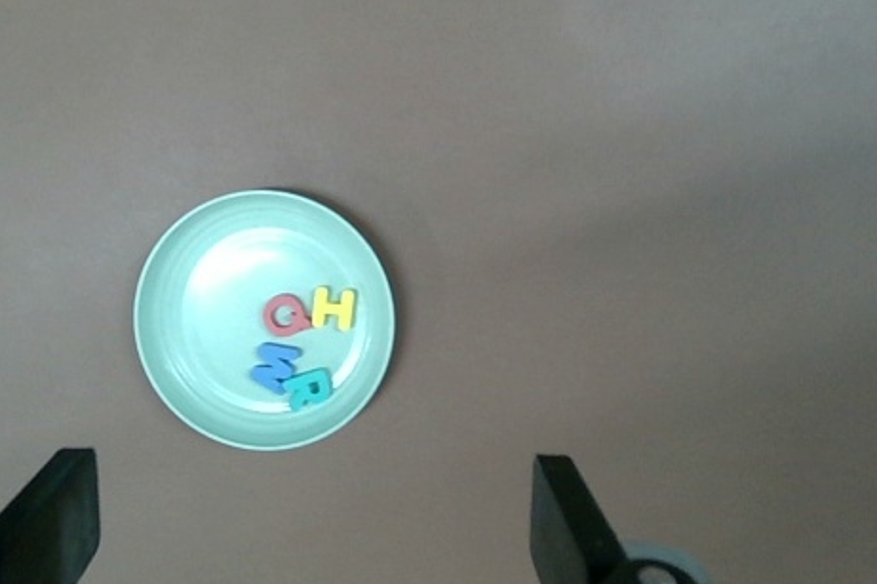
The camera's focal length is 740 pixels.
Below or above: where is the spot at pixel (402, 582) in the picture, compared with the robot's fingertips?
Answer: below
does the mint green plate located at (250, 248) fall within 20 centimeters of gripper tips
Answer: no
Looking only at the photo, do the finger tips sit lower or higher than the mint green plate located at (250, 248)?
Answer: lower
